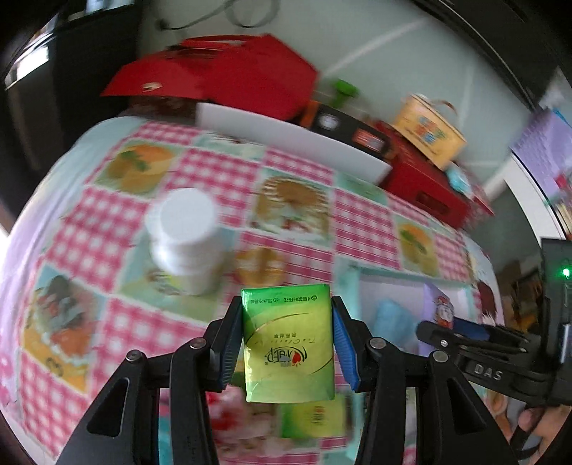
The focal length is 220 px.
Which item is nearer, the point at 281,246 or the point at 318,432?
the point at 318,432

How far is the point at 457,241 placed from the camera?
41.8 centimetres

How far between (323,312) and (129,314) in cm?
19.2

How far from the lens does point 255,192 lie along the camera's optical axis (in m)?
0.294

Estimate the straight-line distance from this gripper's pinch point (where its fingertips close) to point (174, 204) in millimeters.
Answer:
100

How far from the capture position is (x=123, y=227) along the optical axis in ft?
0.686

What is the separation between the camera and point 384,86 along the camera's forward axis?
481 millimetres

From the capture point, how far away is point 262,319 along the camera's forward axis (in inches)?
4.11

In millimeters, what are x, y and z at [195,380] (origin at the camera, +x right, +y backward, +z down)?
(-30, -58, 44)

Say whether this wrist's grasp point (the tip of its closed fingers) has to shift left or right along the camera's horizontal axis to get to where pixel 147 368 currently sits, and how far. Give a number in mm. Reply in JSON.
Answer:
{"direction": "left", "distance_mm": 54}

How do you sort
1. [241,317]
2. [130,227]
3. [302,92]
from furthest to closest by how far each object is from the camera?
[302,92] > [130,227] > [241,317]

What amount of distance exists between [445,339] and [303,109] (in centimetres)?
40.9

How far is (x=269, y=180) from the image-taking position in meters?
0.311

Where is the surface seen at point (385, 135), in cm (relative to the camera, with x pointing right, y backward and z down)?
(20.7, -37.6, -22.7)

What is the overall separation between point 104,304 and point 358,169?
0.473 meters

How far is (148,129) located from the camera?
0.295 m

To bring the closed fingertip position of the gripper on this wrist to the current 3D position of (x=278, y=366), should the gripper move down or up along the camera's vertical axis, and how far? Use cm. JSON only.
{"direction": "down", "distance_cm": 2.4}

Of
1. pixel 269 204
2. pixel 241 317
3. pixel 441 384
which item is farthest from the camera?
pixel 269 204

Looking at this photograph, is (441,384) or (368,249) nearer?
(441,384)

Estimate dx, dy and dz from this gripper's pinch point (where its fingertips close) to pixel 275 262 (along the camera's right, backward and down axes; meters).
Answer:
(-0.011, -0.105, -0.017)

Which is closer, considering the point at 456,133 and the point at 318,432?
the point at 318,432

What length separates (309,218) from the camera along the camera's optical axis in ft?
0.986

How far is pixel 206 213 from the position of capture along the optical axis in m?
0.142

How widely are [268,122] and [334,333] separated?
378mm

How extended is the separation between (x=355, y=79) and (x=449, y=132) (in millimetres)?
312

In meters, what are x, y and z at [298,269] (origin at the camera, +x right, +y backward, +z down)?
(0.016, -0.257, 0.028)

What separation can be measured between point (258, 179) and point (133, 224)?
0.601ft
